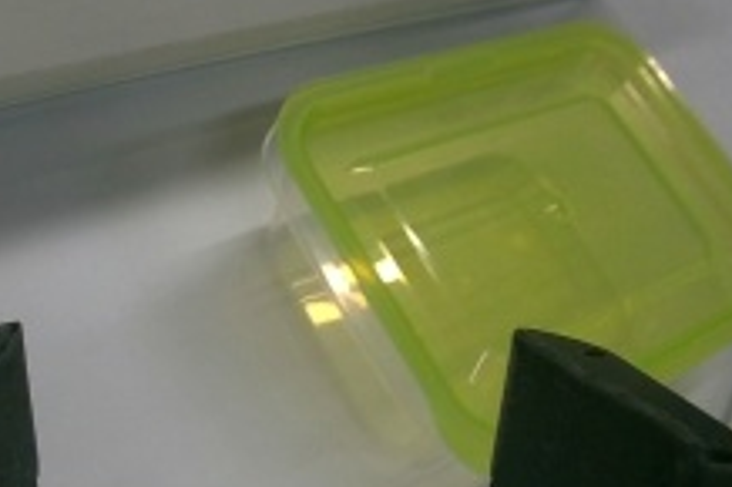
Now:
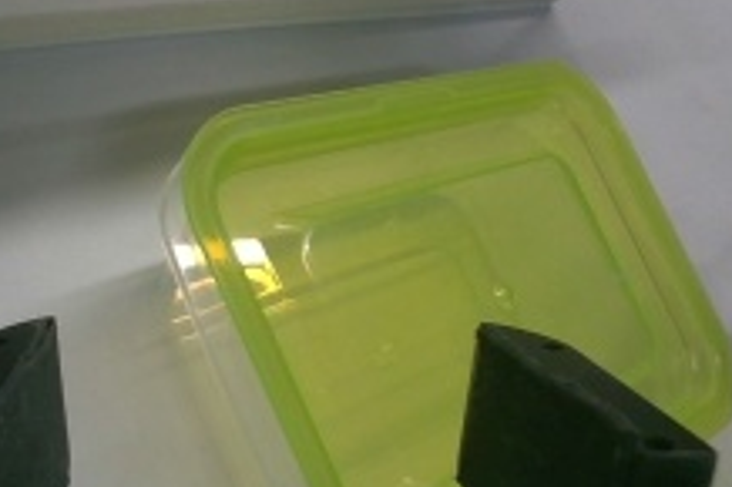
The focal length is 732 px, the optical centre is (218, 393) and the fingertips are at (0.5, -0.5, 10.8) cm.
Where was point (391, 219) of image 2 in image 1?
[460, 164]
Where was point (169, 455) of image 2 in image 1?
[289, 368]
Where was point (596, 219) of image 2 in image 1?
[645, 148]
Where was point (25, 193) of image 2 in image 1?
[158, 178]
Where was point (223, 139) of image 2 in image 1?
[301, 108]
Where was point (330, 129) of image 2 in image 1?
[397, 88]
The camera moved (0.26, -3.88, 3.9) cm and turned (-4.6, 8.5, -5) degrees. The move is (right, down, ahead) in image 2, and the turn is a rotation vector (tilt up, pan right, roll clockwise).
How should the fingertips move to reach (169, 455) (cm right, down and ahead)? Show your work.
In image 1: (289, 368)
Lens distortion: small
With the camera's turn undone = (289, 368) rotated by (4.6, -8.5, 5) degrees = (185, 311)
Parallax in y = 311 - 455 = -144 px
Pixels from centre = 311 - 393 = -82 px
Depth = (focal length * move down - pixels from centre * move ahead) / parallax = (732 * (-3.88) - (-82) * 3.9) / (-144) = (-2840.16 - (-319.8)) / (-144) = -2520.36 / (-144) = 17.5 cm
Right of the camera = (x - centre x) * depth / focal length = (169 - 218) * 17.5 / 732 = -1.2 cm
Down from the camera = (y - centre y) * depth / focal length = (455 - 393) * 17.5 / 732 = 1.5 cm
Offset = (right, down, depth) - fingertips = (-1.2, 1.5, 17.5) - (0.5, -0.5, 10.8) = (-1.7, 2.0, 6.7) cm
Is that point where the fingertips would close? no
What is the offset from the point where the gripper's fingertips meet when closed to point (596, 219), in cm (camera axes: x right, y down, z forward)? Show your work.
In image 1: (645, 148)
Lens distortion: small
With the camera's turn undone = (645, 148) rotated by (4.6, -8.5, 5) degrees = (540, 134)
Parallax in y = 134 - 219 = -85 px
Pixels from centre = 134 - 393 = -259 px
Depth = (focal length * move down - pixels from centre * move ahead) / parallax = (732 * (-3.88) - (-259) * 3.9) / (-85) = (-2840.16 - (-1010.1)) / (-85) = -1830.06 / (-85) = 21.5 cm
Right of the camera = (x - centre x) * depth / focal length = (596 - 218) * 21.5 / 732 = 11.1 cm
Down from the camera = (y - centre y) * depth / focal length = (219 - 393) * 21.5 / 732 = -5.1 cm
Offset = (right, down, depth) - fingertips = (11.1, -5.1, 21.5) - (0.5, -0.5, 10.8) = (10.6, -4.6, 10.7) cm
Is that point where the fingertips would close? no
